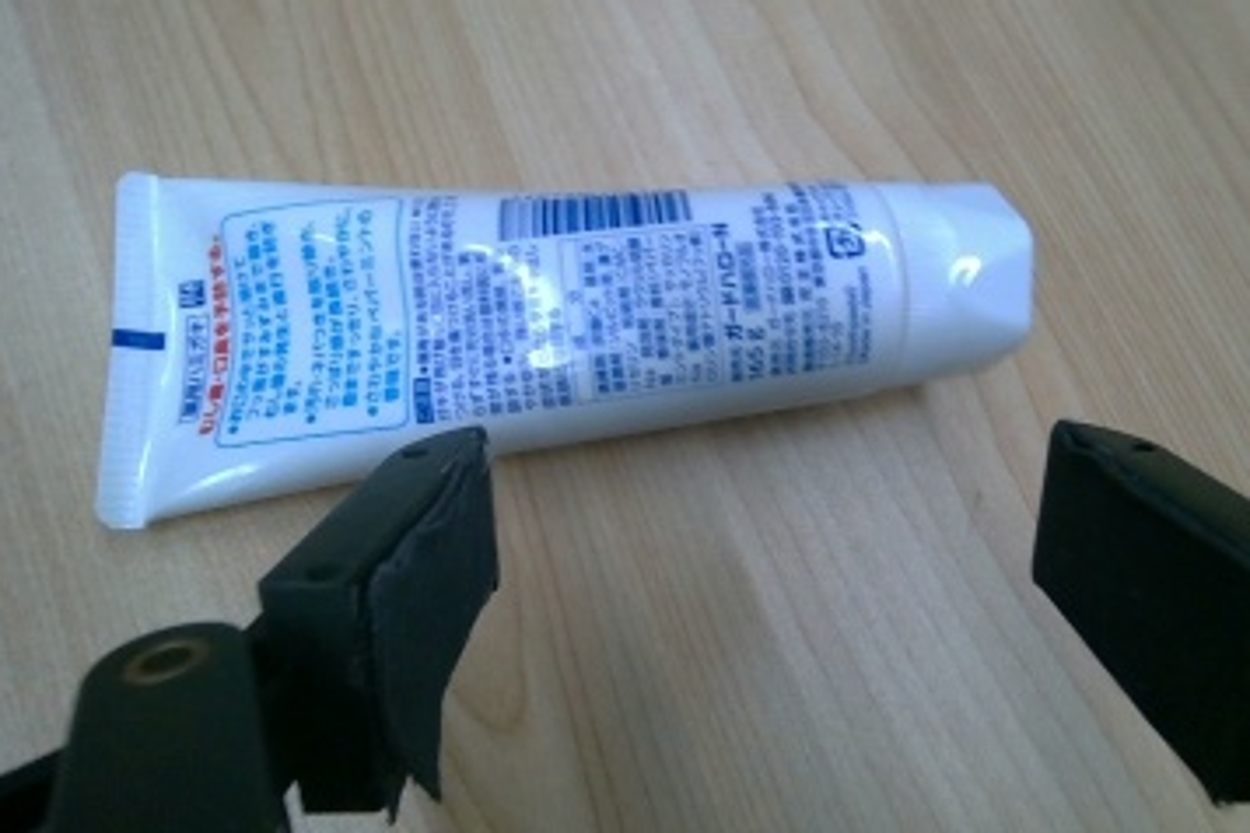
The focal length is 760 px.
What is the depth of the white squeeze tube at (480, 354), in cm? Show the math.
Real span ≈ 15.1 cm
Edges: (114, 351), (990, 359)
Apparent span = √((990 − 114)² + (359 − 351)²) = 876 px
Distance from the camera = focal length × real span ÷ apparent span = 760 × 15.1 ÷ 876 = 13.1 cm
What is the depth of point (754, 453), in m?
0.15
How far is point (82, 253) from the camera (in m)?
0.13
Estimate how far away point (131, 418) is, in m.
0.12
